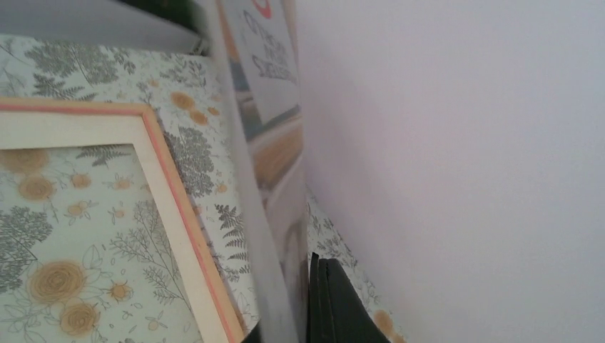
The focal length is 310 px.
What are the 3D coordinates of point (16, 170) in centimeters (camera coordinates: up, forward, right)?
(0.4, 32.1, -30.5)

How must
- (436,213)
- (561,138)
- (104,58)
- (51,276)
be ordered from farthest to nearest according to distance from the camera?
(104,58), (436,213), (561,138), (51,276)

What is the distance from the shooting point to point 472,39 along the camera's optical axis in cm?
36.2

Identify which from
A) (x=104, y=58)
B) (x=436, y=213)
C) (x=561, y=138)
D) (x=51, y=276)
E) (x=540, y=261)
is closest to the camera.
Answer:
(x=51, y=276)

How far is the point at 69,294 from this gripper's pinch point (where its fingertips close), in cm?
30.6

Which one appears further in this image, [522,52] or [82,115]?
[82,115]

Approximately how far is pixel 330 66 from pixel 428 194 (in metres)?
0.252

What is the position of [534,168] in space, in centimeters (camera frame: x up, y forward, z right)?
(0.6, 34.9, 26.5)

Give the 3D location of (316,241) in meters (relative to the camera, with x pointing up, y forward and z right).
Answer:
(-0.111, 0.509, 0.021)

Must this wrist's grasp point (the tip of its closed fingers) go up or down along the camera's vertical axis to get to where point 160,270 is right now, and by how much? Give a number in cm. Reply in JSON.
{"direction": "down", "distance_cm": 7.5}

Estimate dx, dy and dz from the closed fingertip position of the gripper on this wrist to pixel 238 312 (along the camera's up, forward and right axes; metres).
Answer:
(-0.133, 0.274, -0.081)

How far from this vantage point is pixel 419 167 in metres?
0.435

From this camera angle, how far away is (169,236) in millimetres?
373

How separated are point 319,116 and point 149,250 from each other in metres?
0.331

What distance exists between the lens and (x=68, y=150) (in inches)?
14.32

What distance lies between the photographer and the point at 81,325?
0.280 m

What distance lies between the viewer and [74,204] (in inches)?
13.15

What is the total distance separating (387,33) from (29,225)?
18.78 inches

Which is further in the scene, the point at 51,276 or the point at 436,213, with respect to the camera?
the point at 436,213

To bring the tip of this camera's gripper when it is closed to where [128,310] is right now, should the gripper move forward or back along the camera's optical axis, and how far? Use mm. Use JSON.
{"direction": "forward", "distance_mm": 211}

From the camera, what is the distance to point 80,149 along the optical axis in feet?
1.224

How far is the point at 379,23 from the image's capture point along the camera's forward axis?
430 millimetres

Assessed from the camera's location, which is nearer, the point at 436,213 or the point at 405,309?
the point at 436,213

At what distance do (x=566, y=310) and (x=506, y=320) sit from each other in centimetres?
6.8

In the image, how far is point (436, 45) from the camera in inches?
15.28

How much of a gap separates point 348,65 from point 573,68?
0.271 m

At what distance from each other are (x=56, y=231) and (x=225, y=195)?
20.2cm
